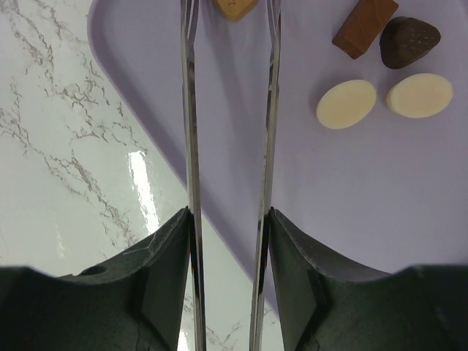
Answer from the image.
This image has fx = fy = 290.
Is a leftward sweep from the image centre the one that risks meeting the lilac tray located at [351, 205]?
no
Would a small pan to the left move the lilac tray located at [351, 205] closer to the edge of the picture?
yes
